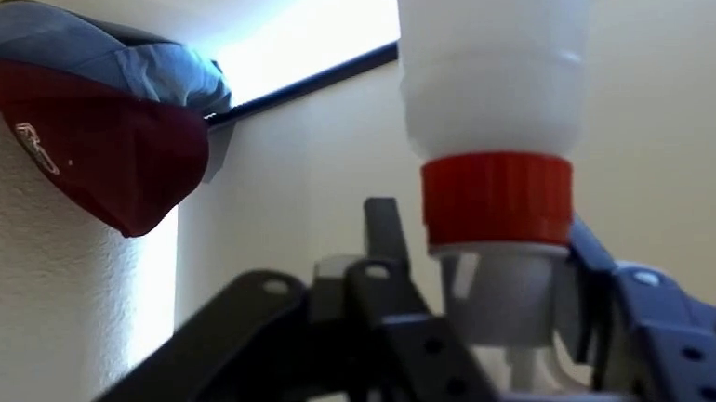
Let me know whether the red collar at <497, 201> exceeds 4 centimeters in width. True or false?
false
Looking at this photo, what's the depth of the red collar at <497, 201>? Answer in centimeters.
Around 14.2 centimeters.
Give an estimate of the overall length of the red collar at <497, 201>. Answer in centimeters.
3.2 centimeters.
